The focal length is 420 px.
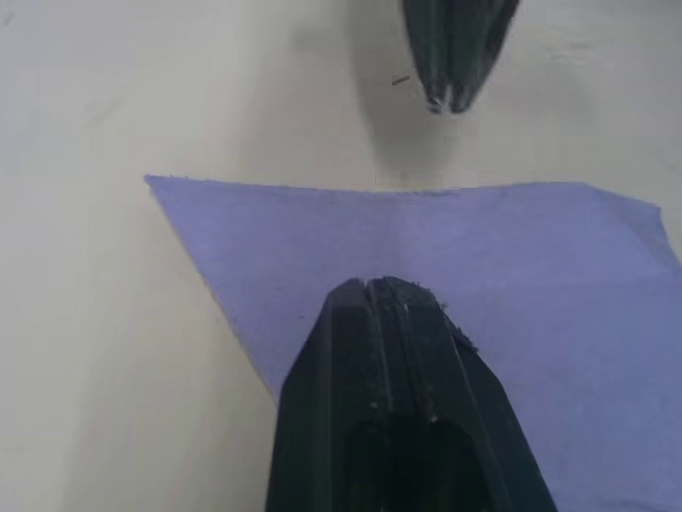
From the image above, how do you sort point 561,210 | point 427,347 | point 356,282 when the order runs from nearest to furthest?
1. point 427,347
2. point 356,282
3. point 561,210

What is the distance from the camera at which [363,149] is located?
0.429ft

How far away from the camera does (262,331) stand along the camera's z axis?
0.314 feet

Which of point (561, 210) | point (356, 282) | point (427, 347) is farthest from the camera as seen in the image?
point (561, 210)

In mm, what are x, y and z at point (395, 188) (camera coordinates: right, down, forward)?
(16, -20, 126)

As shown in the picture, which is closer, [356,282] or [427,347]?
[427,347]

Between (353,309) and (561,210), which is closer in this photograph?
(353,309)

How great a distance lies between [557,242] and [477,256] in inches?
0.86

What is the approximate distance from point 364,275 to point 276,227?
0.03 meters

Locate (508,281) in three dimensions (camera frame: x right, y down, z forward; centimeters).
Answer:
(4.2, 0.7, 10.4)

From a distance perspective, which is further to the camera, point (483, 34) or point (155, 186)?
point (155, 186)

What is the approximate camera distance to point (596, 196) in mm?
119

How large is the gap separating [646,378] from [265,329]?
0.09 m

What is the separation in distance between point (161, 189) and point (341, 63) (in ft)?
0.25

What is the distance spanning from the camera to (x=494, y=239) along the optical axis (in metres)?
0.11

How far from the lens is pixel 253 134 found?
13.4 cm

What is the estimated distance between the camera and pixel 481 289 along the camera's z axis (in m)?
0.10

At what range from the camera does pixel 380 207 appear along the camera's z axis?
115 mm

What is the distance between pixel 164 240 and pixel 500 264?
9.1cm

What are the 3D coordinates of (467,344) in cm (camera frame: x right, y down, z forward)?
(2.1, 1.5, 7.1)

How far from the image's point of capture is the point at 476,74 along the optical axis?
10.4 centimetres

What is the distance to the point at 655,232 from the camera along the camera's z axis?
0.11 metres
